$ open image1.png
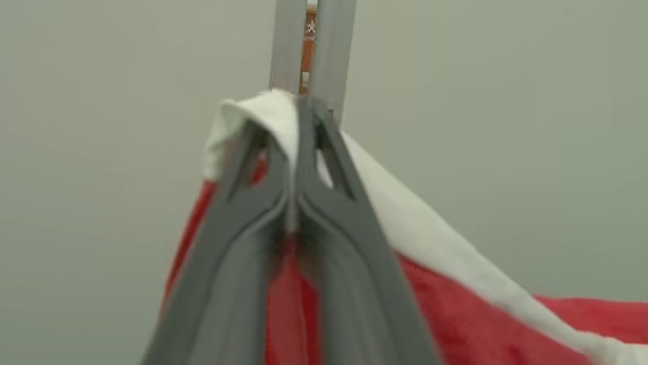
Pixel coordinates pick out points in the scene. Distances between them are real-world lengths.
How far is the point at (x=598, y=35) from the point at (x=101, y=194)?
578mm
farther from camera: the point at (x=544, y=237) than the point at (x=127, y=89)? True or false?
true
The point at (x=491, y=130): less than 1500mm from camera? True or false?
true
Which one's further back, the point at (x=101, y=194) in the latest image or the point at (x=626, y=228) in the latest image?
the point at (x=626, y=228) in the latest image
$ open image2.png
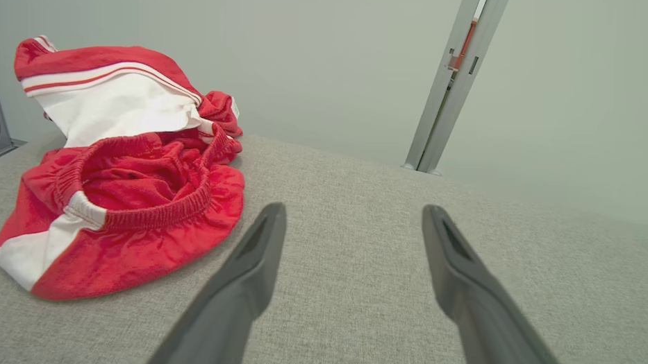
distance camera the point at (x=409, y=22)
645mm
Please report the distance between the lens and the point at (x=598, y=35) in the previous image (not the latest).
666mm
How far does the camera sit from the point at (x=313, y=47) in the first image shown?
554mm
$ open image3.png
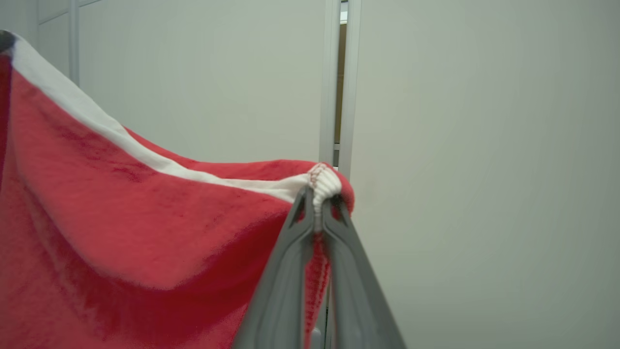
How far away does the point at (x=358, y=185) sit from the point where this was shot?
590mm
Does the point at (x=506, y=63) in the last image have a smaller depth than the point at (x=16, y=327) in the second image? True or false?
false
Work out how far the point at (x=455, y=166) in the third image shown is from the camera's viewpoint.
524mm
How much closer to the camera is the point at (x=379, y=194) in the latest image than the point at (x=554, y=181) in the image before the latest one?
195mm
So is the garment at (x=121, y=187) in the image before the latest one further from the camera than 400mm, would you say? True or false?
false
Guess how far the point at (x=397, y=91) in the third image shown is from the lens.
539mm
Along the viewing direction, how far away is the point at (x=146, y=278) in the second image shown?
226mm
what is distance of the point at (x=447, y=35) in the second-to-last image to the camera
649mm
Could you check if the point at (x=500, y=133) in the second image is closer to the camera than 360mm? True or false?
false
